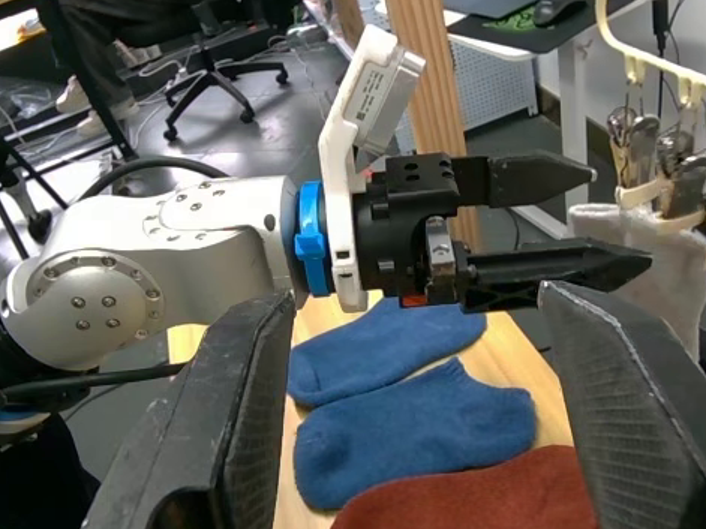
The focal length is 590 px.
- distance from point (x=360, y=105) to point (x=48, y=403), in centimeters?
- Looks like 20.8 cm.
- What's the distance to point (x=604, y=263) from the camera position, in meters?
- It's roughly 0.243 m from the lens.
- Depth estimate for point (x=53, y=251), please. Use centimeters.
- Estimated at 23.7 cm.
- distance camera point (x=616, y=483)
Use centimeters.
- 7.6 cm.
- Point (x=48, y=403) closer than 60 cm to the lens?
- Yes.
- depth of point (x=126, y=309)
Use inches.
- Roughly 9.7 in from the viewpoint.
